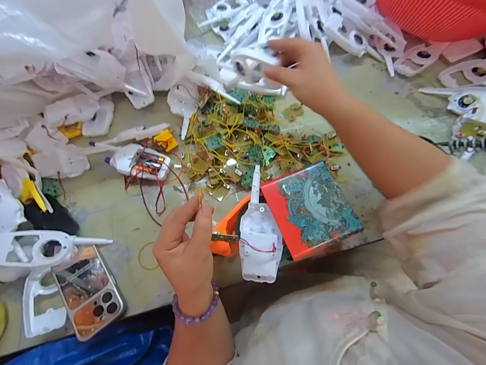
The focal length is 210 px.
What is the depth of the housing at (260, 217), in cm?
31.3
